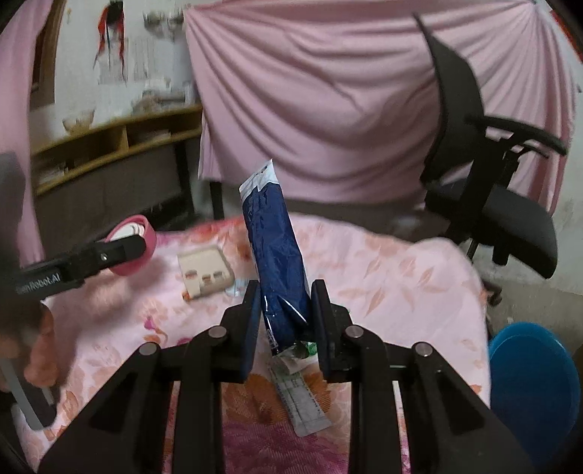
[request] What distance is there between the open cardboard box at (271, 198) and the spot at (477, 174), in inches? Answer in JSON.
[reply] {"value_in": null}
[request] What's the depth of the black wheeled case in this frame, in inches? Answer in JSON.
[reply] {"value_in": null}
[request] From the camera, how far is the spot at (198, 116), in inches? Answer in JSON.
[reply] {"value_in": 40.3}
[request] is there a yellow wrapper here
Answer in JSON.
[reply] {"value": false}
